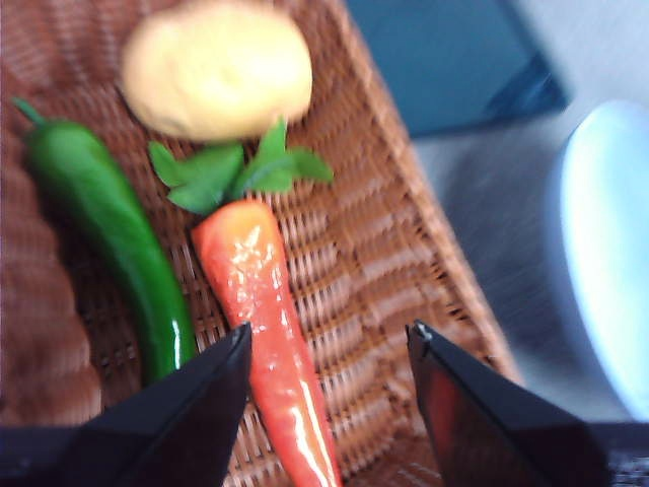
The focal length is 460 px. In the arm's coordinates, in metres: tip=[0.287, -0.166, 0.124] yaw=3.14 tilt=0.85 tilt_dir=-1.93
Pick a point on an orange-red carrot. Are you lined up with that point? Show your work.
Orange-red carrot: at (266, 326)
Going straight down, the gripper lands at: (248, 385)
Error right in the image ≈ -0.002 m
Error up in the image ≈ 0.021 m
Image right, in the arm's axes = (cos(yaw), sin(yaw)) = (cos(3.14), sin(3.14)) = (-1.000, 0.002)
Image up, in the arm's axes = (-sin(yaw), cos(yaw)) = (-0.002, -1.000)
Move = error right × image right + error up × image up = -0.002 × (-1.000, 0.002) + 0.021 × (-0.002, -1.000) = (0.002, -0.021) m
New position = tip + move = (0.287, -0.166) + (0.002, -0.021) = (0.289, -0.187) m
Distance to move = √(0.002² + (-0.021)²) = 0.021 m
Lined up (within 0.02 m)? 0.021 ≥ 0.02, so no
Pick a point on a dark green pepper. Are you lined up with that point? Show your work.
Dark green pepper: at (106, 238)
Going straight down, the gripper lands at: (248, 385)
Error right in the image ≈ -0.071 m
Error up in the image ≈ 0.052 m
Image right, in the arm's axes = (cos(yaw), sin(yaw)) = (cos(3.14), sin(3.14)) = (-1.000, 0.002)
Image up, in the arm's axes = (-sin(yaw), cos(yaw)) = (-0.002, -1.000)
Move = error right × image right + error up × image up = -0.071 × (-1.000, 0.002) + 0.052 × (-0.002, -1.000) = (0.071, -0.052) m
New position = tip + move = (0.287, -0.166) + (0.071, -0.052) = (0.358, -0.218) m
Distance to move = √(0.071² + (-0.052)²) = 0.088 m
Lined up (within 0.02 m)? 0.088 ≥ 0.02, so no
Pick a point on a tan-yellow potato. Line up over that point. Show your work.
Tan-yellow potato: at (217, 69)
Going straight down, the gripper lands at: (248, 385)
Error right in the image ≈ -0.037 m
Error up in the image ≈ 0.130 m
Image right, in the arm's axes = (cos(yaw), sin(yaw)) = (cos(3.14), sin(3.14)) = (-1.000, 0.002)
Image up, in the arm's axes = (-sin(yaw), cos(yaw)) = (-0.002, -1.000)
Move = error right × image right + error up × image up = -0.037 × (-1.000, 0.002) + 0.130 × (-0.002, -1.000) = (0.037, -0.130) m
New position = tip + move = (0.287, -0.166) + (0.037, -0.130) = (0.324, -0.296) m
Distance to move = √(0.037² + (-0.130)²) = 0.135 m
Lined up to begin with (within 0.02 m)? 0.135 ≥ 0.02, so no
